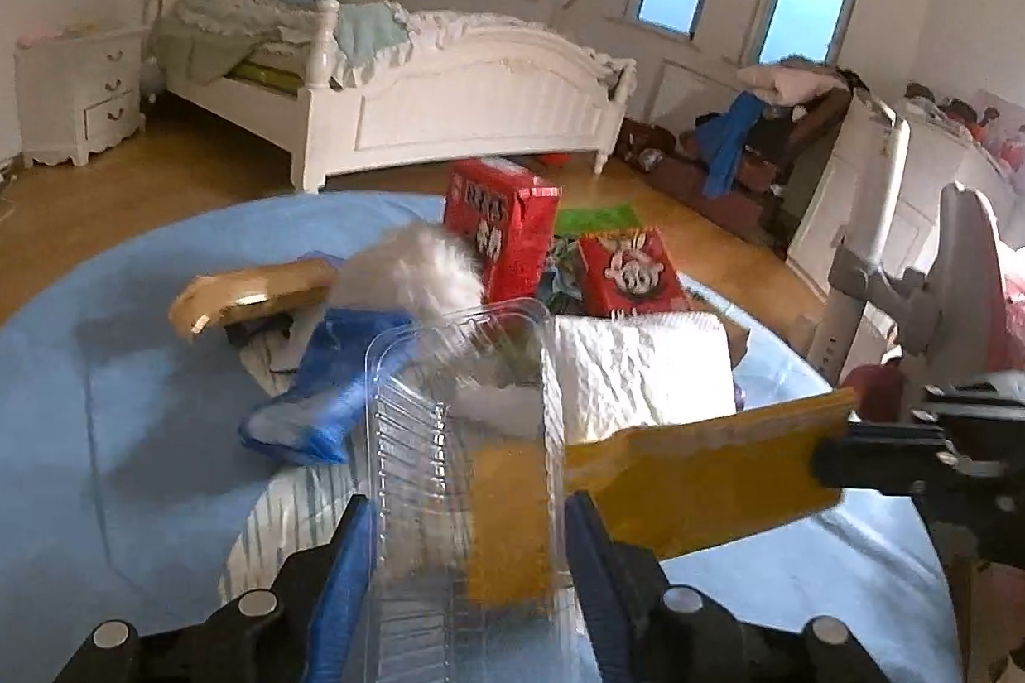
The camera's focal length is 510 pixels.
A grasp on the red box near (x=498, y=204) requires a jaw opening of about 5 cm.
